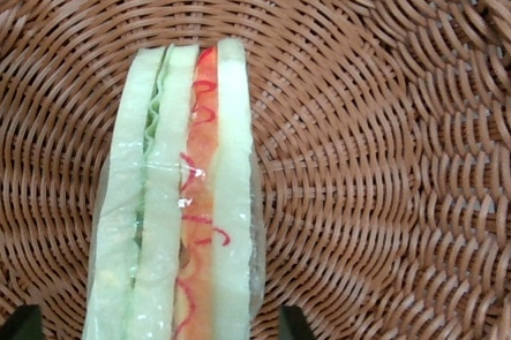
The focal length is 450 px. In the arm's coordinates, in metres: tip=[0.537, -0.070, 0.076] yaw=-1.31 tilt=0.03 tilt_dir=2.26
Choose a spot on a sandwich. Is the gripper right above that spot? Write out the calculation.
Sandwich: at (177, 261)
Where the gripper would land: (163, 317)
Offset right in the picture ≈ 0.007 m
Offset up in the picture ≈ 0.030 m
Picture right, in the arm's axes = (cos(yaw), sin(yaw)) = (cos(-1.31), sin(-1.31)) = (0.258, -0.966)
Picture up, in the arm's axes = (-sin(yaw), cos(yaw)) = (0.966, 0.258)
Move = offset right · picture right + offset up · picture up = 0.007 · (0.258, -0.966) + 0.030 · (0.966, 0.258) = (0.031, 0.001) m
New position = tip + move = (0.537, -0.070) + (0.031, 0.001) = (0.568, -0.069) m
Distance to move = √(0.031² + 0.001²) = 0.031 m
Lined up (within 0.02 m)? 0.031 ≥ 0.02, so no
